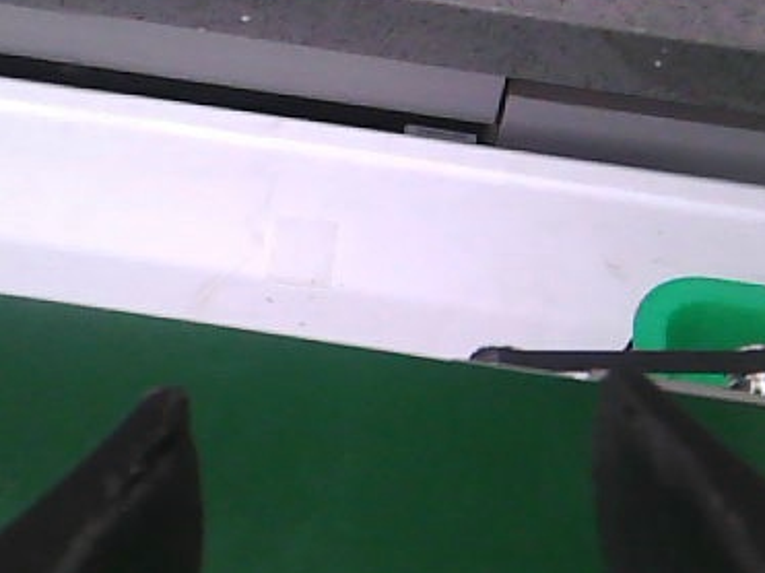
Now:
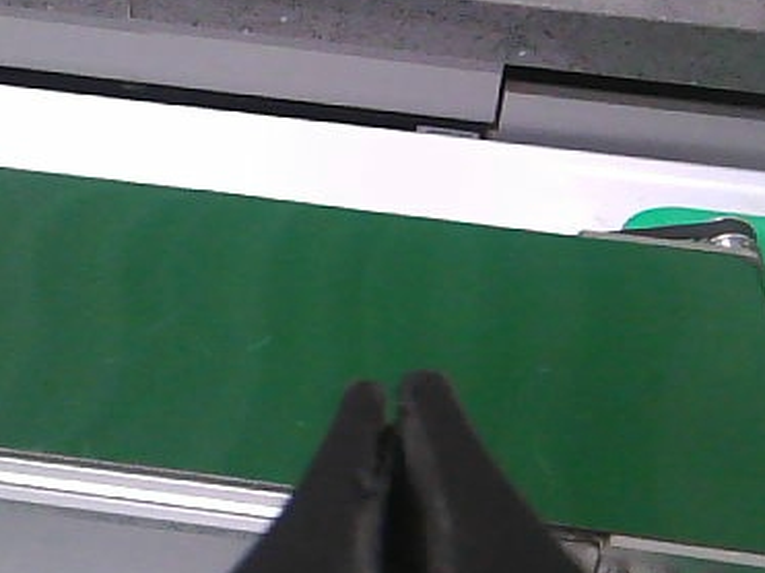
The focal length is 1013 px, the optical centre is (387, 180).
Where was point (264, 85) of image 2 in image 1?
[225, 79]
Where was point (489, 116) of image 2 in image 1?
[489, 119]
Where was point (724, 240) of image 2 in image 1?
[761, 381]
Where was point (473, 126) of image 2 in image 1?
[469, 127]
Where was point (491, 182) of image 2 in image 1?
[487, 211]
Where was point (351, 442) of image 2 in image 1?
on the gripper
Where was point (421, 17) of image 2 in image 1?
[412, 24]
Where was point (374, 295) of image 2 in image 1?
[342, 487]
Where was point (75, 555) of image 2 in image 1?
out of view
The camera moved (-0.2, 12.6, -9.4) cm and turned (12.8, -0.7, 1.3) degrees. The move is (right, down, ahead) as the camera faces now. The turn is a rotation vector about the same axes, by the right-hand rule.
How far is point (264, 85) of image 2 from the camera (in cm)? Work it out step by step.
Match in image 1: (225, 79)
Lens distortion: small
With the camera's turn undone = (225, 79) rotated by (-12.8, 0.7, -1.3) degrees = (238, 310)
Shift in y = 310 - 85 = 225 px
Pixels from centre = 310 - 180 = 130 px
Depth = (focal length × move down - pixels from centre × move ahead) / shift = (1013 × 12.6 - 130 × (-9.4)) / 225 = (12763.8 - (-1222)) / 225 = 13985.8 / 225 = 62.2 cm
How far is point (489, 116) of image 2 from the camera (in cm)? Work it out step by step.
Match in image 1: (489, 119)
Lens distortion: small
With the camera's turn undone = (489, 119) rotated by (-12.8, 0.7, -1.3) degrees = (504, 344)
Shift in y = 344 - 116 = 228 px
Pixels from centre = 344 - 180 = 164 px
Depth = (focal length × move down - pixels from centre × move ahead) / shift = (1013 × 12.6 - 164 × (-9.4)) / 228 = (12763.8 - (-1541.6)) / 228 = 14305.4 / 228 = 62.7 cm
